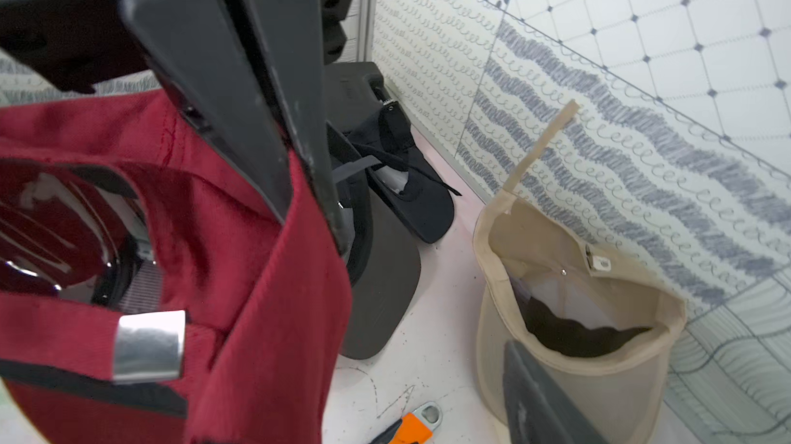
An arm moving in from the image's left side grabs the first object it reaches horizontally. Which is it, the orange-handled wrench at (409, 432) or the beige cap at (615, 384)?
Options: the beige cap | the orange-handled wrench
Answer: the orange-handled wrench
A vertical line sweeps across the photo from right to left. Which does it reach last, the orange-handled wrench at (409, 432) or the beige cap at (615, 384)?
Options: the orange-handled wrench | the beige cap
Answer: the orange-handled wrench
